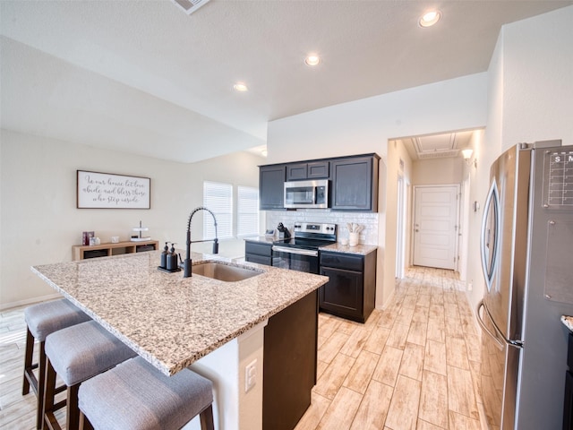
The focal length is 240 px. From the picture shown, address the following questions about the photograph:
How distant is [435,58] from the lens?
93.7 inches

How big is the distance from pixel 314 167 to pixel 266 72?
1378 millimetres

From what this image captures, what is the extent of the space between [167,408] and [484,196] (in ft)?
10.4

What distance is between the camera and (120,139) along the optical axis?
390 centimetres

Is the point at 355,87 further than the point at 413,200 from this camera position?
No

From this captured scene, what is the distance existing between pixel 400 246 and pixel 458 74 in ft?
10.3

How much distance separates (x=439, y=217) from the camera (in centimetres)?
572

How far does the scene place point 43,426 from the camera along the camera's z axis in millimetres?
1455

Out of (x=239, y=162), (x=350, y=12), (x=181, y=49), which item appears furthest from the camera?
(x=239, y=162)

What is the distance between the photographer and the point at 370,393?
183 cm

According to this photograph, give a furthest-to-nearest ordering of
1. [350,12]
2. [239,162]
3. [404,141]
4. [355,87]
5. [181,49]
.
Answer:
[239,162] → [404,141] → [355,87] → [181,49] → [350,12]

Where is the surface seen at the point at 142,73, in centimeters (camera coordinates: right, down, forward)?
(-160, -157, 264)

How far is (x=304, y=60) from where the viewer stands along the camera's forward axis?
2430 millimetres

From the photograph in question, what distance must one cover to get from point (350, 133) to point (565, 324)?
296 cm

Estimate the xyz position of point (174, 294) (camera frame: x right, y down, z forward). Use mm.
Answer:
(-611, 431, 1289)

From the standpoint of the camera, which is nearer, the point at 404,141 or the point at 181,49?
the point at 181,49

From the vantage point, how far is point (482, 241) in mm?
1630

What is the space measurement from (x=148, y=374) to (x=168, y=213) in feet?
15.0

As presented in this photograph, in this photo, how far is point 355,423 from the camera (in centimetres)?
158

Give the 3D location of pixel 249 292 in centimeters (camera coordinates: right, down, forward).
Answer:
(-21, 43, 131)

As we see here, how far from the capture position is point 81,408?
0.96 meters

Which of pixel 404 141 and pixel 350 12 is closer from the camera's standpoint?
pixel 350 12

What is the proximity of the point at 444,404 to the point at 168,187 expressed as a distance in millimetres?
5363
